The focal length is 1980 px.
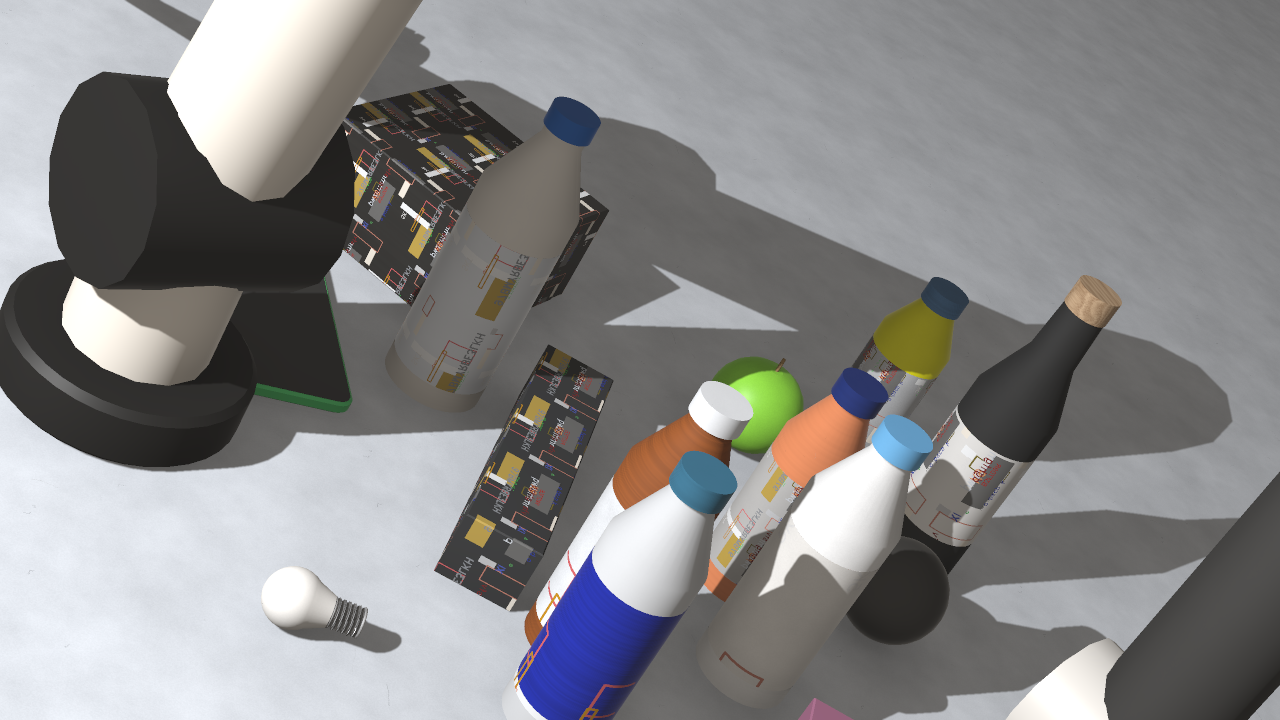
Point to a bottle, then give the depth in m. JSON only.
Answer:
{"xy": [493, 264], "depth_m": 1.136}

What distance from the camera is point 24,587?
0.915m

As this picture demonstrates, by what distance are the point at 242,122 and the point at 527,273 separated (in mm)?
256

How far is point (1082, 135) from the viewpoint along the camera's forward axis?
7.346 feet

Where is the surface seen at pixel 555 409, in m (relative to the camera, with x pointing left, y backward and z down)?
(0.050, -1.169, 0.029)

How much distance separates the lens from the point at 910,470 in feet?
3.409

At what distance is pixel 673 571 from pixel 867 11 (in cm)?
139.2

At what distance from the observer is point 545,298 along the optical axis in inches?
53.13

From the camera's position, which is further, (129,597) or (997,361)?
(997,361)

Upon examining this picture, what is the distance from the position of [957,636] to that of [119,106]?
63.3 cm

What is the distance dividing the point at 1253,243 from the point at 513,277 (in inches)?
52.40

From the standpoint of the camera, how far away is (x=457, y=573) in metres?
1.065

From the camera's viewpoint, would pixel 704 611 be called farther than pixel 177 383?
Yes

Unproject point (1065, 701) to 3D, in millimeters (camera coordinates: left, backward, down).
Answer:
(-202, -936, 162)

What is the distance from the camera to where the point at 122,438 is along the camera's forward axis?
3.281ft

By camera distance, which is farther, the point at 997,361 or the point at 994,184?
the point at 994,184

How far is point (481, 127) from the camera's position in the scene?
1341 millimetres

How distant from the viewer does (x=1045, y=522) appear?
4.766 ft
